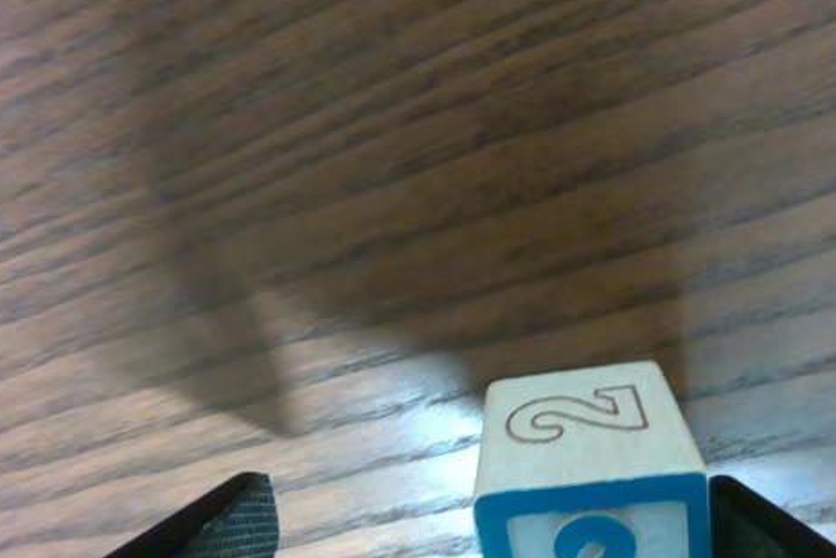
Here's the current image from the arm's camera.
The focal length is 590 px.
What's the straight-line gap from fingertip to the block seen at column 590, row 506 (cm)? roughly 2.8 cm
